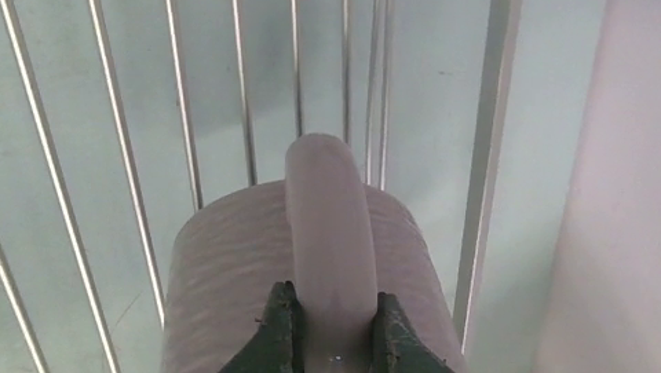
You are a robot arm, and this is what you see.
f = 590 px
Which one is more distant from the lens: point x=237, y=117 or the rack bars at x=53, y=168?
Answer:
Point x=237, y=117.
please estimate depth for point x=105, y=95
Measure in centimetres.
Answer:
Around 24.0cm.
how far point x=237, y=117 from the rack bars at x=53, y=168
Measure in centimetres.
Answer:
Around 8.3cm.
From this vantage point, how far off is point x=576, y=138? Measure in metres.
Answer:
Around 0.491m.
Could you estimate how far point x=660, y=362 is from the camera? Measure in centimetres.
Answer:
Around 49.1cm.
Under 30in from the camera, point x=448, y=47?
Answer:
Yes.
